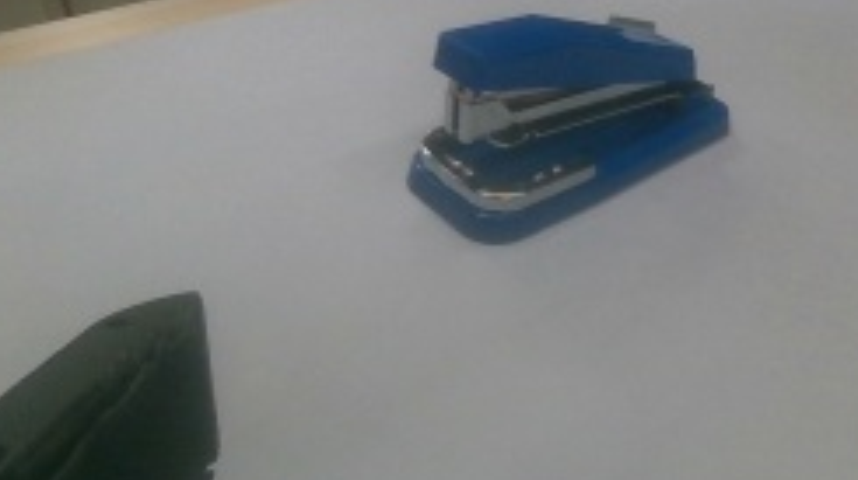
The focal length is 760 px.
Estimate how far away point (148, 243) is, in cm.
25.7
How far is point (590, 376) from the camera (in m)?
0.216
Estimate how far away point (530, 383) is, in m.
0.214
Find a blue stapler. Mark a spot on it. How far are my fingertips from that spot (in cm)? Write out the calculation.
Where the fingertips would meet: at (534, 327), depth ≈ 11.4 cm
Blue stapler: at (579, 106), depth ≈ 28.0 cm
Ahead = object depth − fingertip depth = 28.0 − 11.4 = 16.6 cm
Right of the fingertips ≈ 3.1 cm
Down from the fingertips ≈ -7.0 cm
Distance = √(ahead² + right² + down²) = √(16.6² + 3.1² + (-7.0)²) = 18.3 cm
